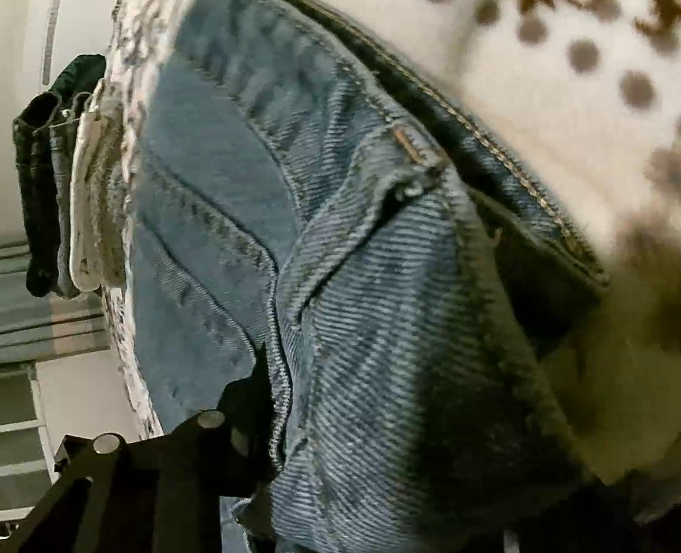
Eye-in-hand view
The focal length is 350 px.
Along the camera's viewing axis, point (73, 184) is 0.484 m out.
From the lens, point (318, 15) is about 0.104 m away.
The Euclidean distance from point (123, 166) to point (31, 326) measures 1.941 m.
